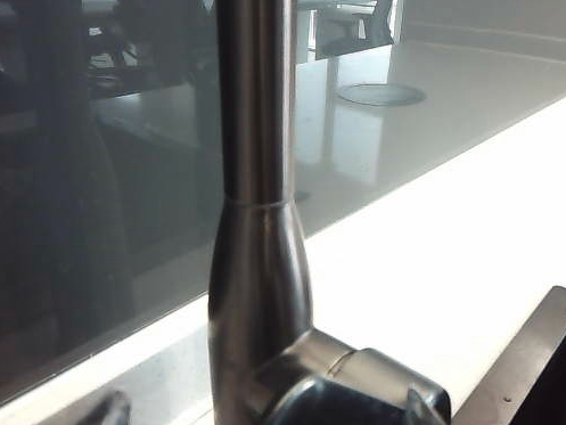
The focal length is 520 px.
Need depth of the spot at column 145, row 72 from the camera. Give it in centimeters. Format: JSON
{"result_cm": 22.2}
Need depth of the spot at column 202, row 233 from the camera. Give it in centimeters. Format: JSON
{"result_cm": 27.5}
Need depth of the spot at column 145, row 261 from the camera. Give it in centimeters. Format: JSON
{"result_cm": 25.1}
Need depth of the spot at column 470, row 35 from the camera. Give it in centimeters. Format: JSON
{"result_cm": 43.7}
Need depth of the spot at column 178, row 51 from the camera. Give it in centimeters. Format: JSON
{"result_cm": 23.1}
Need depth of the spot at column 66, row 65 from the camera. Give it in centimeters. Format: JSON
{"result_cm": 19.8}
